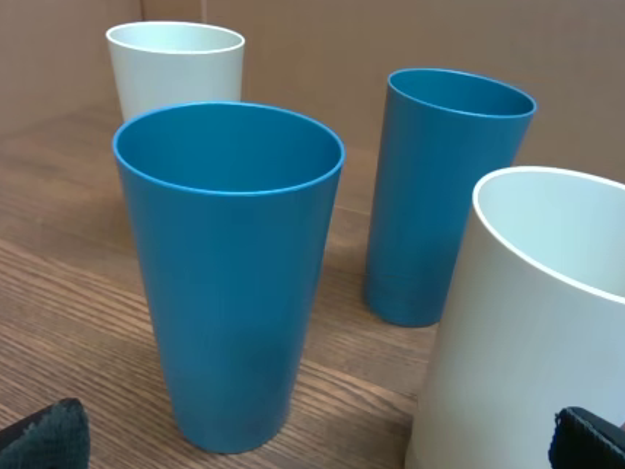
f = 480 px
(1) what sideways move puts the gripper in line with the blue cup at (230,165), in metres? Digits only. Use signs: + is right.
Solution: -0.047
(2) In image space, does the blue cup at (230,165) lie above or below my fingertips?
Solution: above
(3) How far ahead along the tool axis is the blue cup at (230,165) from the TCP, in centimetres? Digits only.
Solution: 16.1
